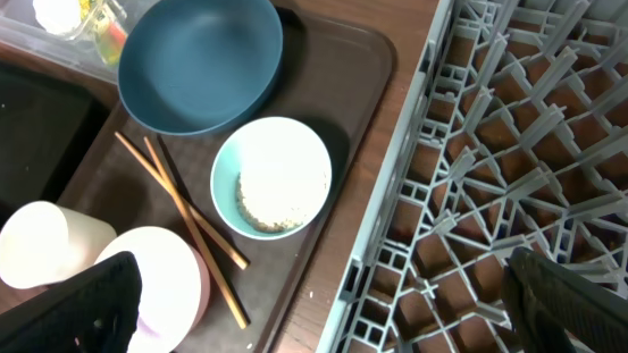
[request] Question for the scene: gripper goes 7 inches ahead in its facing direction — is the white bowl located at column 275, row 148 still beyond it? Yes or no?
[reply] Yes.
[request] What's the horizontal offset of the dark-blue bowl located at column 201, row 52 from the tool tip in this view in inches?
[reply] Left: 5.9 inches.
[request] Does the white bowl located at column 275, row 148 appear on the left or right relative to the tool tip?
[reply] Left.
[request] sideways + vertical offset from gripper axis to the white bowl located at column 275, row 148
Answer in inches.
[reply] Left: 1.8 inches and down: 3.6 inches.
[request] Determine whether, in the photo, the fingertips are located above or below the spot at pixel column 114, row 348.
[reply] Above.
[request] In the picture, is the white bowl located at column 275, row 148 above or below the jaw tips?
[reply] Above.
